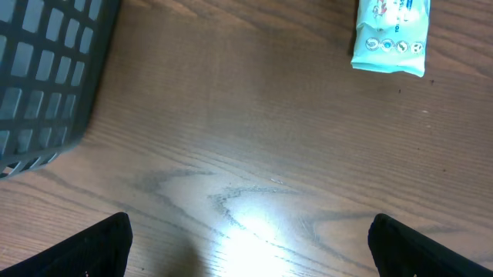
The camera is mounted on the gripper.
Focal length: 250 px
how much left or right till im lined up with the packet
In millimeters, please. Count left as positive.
-151
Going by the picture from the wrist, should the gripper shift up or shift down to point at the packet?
up
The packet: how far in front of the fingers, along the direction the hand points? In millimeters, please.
213
